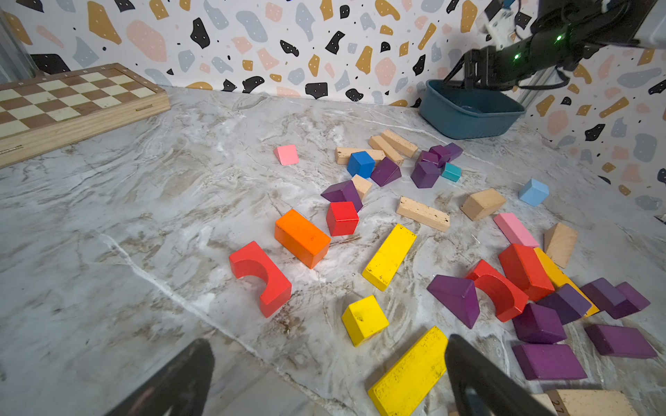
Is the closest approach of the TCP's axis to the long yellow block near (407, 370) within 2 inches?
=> no
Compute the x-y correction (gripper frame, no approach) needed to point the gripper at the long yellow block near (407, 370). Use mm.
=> right 65 millimeters, then down 108 millimeters
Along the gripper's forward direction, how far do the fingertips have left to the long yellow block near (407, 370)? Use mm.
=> approximately 56 millimeters
